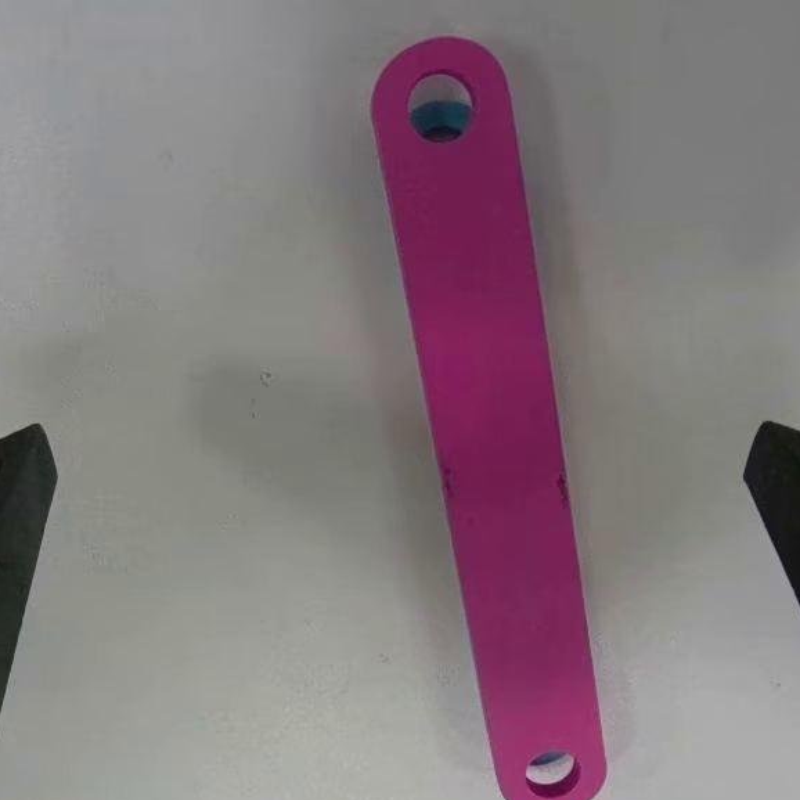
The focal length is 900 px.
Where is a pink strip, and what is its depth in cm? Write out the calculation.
Pixel: (490, 428)
Opposite edges: (433, 437), (558, 415)
Size in the image = √((558 - 433)² + (437 - 415)²) = 127 px
True size ≈ 2.0 cm
Distance = focal length · true size / size in the image = 900 · 2.0 / 127 = 14.2 cm
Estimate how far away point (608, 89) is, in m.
0.137
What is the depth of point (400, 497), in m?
0.155
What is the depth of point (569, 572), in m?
0.149
